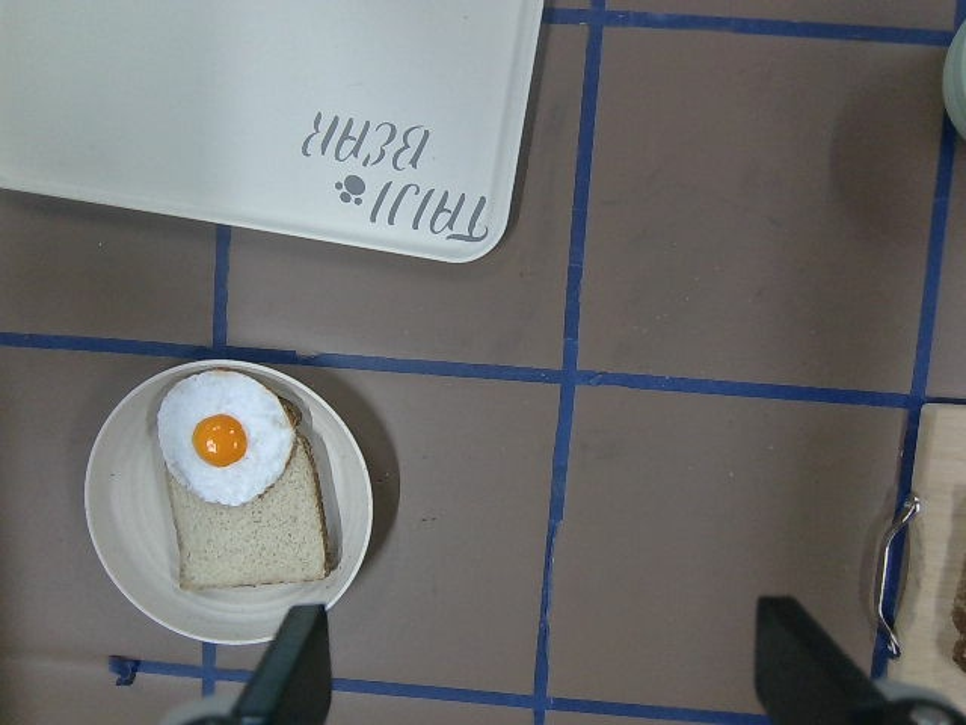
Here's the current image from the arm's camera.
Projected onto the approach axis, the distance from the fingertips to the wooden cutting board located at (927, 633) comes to 30.3 cm.
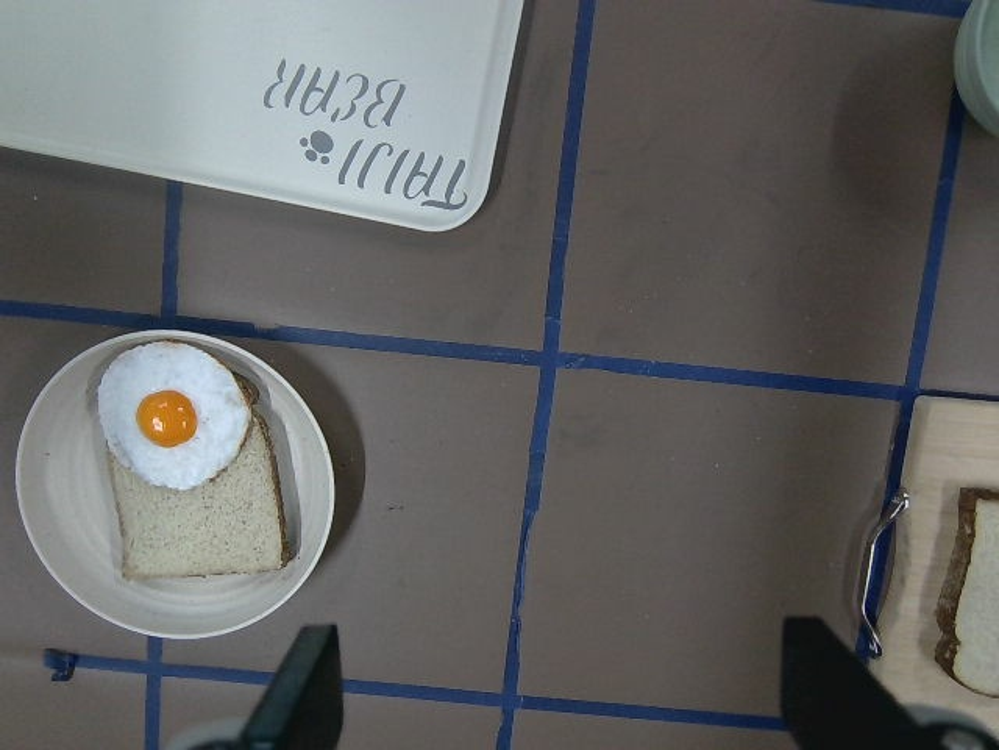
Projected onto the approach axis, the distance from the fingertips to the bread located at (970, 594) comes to 29.2 cm.
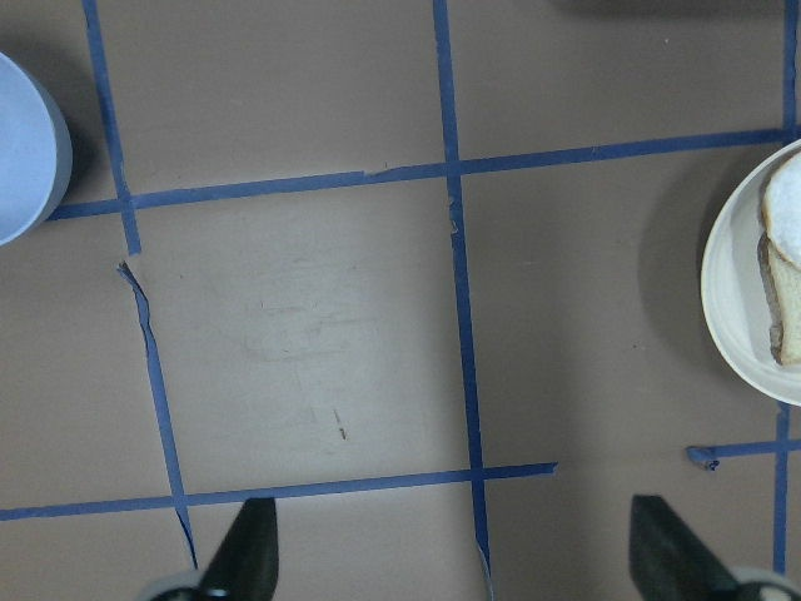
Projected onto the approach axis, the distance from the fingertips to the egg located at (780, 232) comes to 25.4 cm.
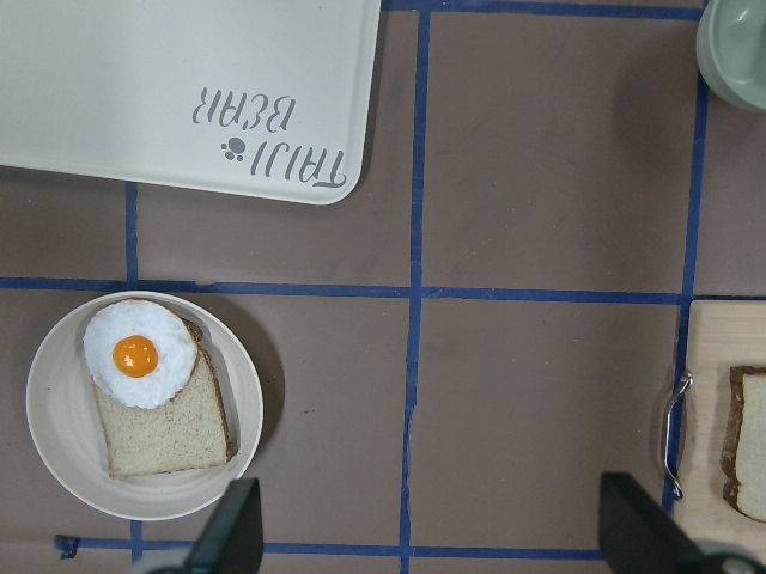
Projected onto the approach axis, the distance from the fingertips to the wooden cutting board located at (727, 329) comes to 31.7 cm.
